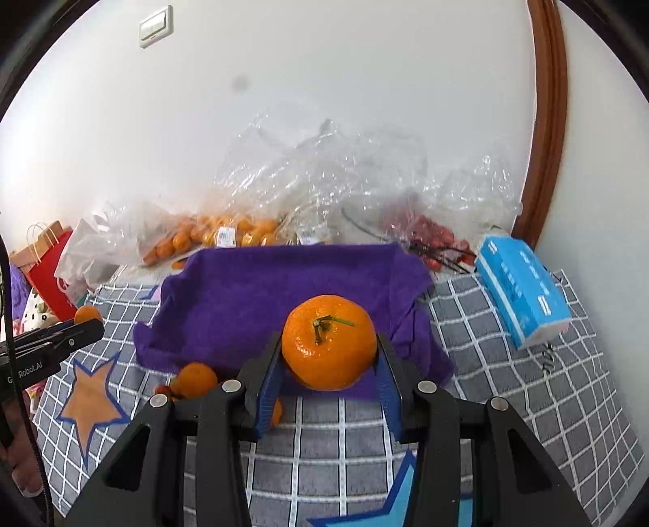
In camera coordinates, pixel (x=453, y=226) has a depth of 39.6 cm.
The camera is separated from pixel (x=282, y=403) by 23.1 cm.
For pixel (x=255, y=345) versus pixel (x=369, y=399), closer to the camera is pixel (x=369, y=399).
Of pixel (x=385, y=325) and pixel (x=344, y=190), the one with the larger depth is pixel (x=344, y=190).
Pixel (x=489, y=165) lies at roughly 33.4 cm from the camera.
